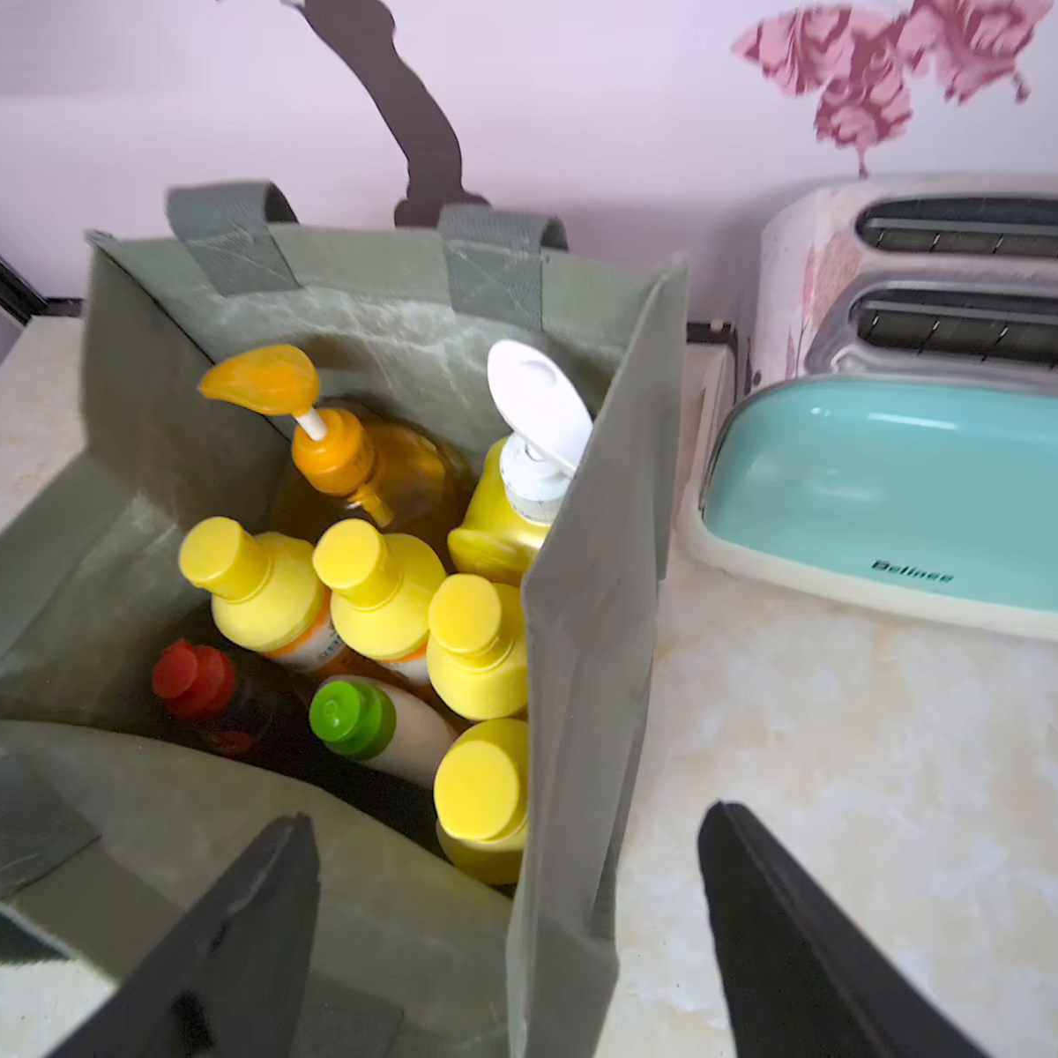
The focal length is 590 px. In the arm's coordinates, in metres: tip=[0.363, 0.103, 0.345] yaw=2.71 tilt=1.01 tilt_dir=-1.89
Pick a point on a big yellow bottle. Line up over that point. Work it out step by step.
Big yellow bottle: at (480, 659)
Going straight down, the gripper lands at: (557, 863)
Error right in the picture: about -0.031 m
Error up in the picture: about 0.064 m
Picture right, in the arm's axes = (cos(yaw), sin(yaw)) = (cos(2.71), sin(2.71)) = (-0.908, 0.418)
Picture up, in the arm's axes = (-sin(yaw), cos(yaw)) = (-0.418, -0.908)
Move = error right * picture right + error up * picture up = -0.031 * (-0.908, 0.418) + 0.064 * (-0.418, -0.908) = (0.001, -0.071) m
Goal = tip + move = (0.363, 0.103) + (0.001, -0.071) = (0.364, 0.032) m
Length of the move = sqrt(0.001^2 + (-0.071)^2) = 0.071 m
Already lined up (within 0.02 m)? 0.071 >= 0.02, so no
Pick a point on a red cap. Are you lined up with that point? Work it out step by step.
Red cap: at (192, 670)
Going straight down, the gripper lands at: (557, 863)
Error right in the picture: about -0.167 m
Error up in the picture: about 0.071 m
Picture right, in the arm's axes = (cos(yaw), sin(yaw)) = (cos(2.71), sin(2.71)) = (-0.908, 0.418)
Picture up, in the arm's axes = (-sin(yaw), cos(yaw)) = (-0.418, -0.908)
Move = error right * picture right + error up * picture up = -0.167 * (-0.908, 0.418) + 0.071 * (-0.418, -0.908) = (0.122, -0.134) m
Goal = tip + move = (0.363, 0.103) + (0.122, -0.134) = (0.485, -0.031) m
Length of the move = sqrt(0.122^2 + (-0.134)^2) = 0.181 m
Lined up (within 0.02 m)? 0.181 >= 0.02, so no
